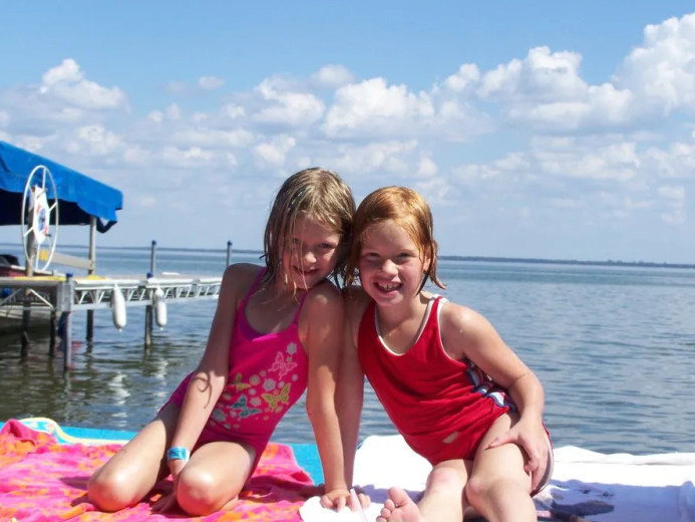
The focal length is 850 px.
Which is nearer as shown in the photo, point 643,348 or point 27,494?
point 27,494

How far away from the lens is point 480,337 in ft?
9.88

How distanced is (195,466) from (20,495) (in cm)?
72

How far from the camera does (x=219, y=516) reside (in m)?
2.95

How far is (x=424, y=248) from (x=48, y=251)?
10.3 m

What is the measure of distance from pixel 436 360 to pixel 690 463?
1.70 m

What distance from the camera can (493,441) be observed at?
115 inches

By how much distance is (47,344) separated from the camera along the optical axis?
13.2 m

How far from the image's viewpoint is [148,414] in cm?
817

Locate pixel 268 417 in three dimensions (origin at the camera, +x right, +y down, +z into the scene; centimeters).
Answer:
(-31, 61, 335)

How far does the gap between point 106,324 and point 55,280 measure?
670 centimetres

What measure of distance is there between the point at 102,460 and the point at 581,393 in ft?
23.1

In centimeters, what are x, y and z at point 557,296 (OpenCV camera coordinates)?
(905, 154, 3689)

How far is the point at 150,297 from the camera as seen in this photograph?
45.0ft

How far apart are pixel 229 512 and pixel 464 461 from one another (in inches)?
33.6

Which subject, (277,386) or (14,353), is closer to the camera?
(277,386)

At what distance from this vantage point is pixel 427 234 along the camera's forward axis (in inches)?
121

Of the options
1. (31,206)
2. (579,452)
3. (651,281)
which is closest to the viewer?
(579,452)

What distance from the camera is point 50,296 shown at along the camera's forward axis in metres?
11.0

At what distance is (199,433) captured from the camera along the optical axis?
317 cm

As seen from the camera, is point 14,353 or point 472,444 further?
point 14,353

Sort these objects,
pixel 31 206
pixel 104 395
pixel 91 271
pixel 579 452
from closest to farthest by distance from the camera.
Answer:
pixel 579 452, pixel 104 395, pixel 31 206, pixel 91 271

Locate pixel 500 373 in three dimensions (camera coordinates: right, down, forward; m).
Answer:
(0.55, 0.41, 3.07)
